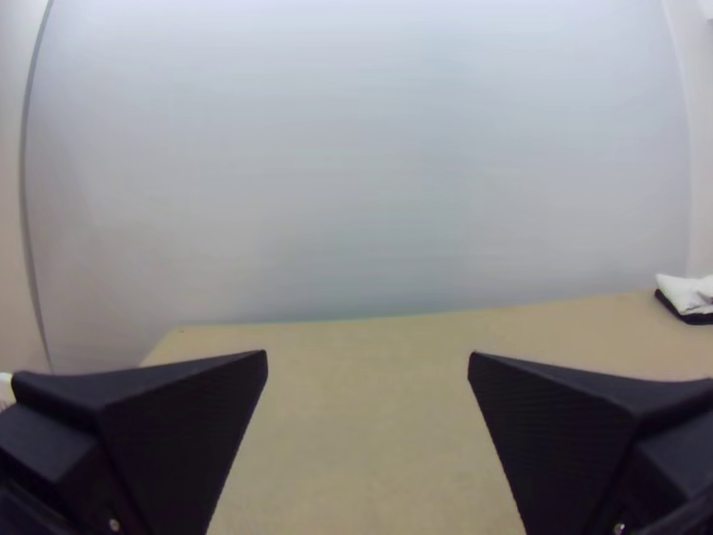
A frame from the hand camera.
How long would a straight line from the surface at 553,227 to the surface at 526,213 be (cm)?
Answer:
roughly 8.1 cm
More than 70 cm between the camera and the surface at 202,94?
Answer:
no
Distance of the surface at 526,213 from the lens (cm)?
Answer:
roughly 61.9 cm
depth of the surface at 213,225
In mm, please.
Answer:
roughly 537 mm
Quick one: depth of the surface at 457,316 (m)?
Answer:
roughly 0.566 m
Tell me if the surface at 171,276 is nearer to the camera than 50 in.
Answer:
yes
